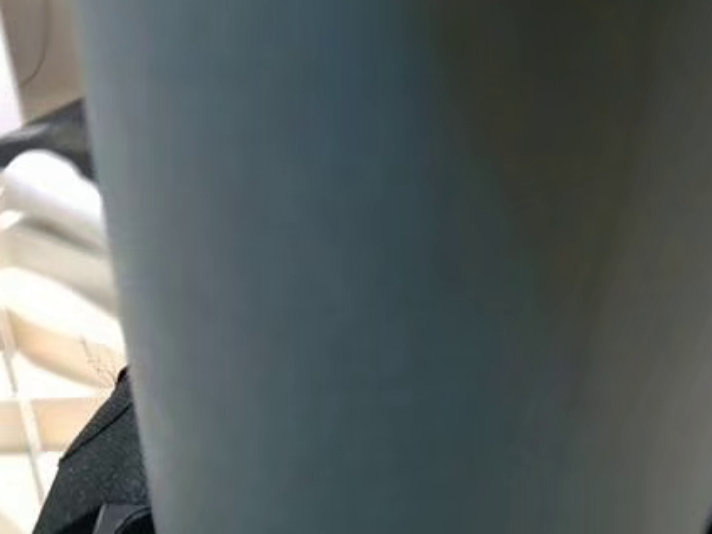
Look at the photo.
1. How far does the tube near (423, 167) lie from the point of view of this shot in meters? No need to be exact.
0.05 metres
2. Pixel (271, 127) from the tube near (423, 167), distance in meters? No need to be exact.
0.01 metres
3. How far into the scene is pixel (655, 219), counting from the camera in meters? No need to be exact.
0.05 metres
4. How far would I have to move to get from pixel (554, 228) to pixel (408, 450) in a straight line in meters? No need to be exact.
0.02 metres
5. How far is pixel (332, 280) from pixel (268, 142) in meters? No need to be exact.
0.01 metres
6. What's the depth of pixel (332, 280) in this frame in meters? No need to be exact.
0.05 metres
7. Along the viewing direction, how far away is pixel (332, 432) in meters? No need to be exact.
0.06 metres
